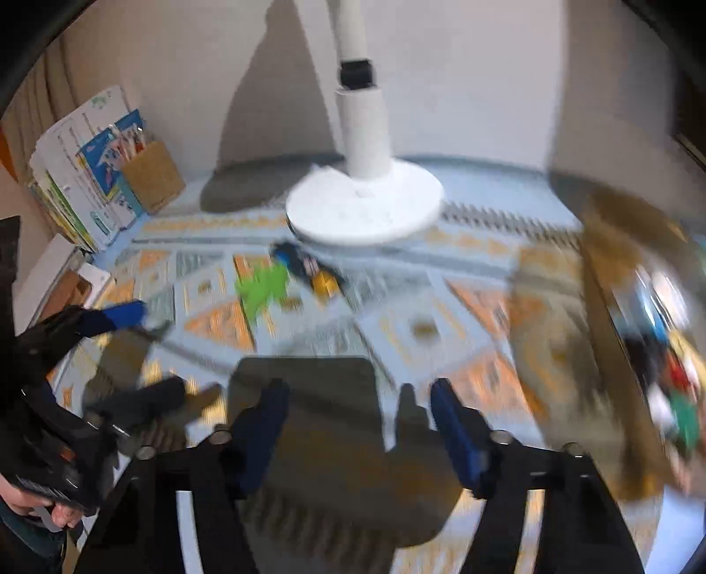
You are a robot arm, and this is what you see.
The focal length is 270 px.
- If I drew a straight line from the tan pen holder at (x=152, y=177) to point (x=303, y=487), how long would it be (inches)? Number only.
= 19.9
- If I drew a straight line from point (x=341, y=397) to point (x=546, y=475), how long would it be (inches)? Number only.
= 4.7
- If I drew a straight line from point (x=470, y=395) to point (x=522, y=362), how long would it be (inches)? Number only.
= 1.7
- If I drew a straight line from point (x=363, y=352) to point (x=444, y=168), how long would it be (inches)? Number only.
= 9.7
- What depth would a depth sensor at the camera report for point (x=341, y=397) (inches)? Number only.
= 6.1
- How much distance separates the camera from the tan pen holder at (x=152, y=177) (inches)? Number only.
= 13.0
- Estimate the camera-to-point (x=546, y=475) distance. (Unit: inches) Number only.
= 2.2
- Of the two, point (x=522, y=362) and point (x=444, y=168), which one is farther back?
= point (x=444, y=168)
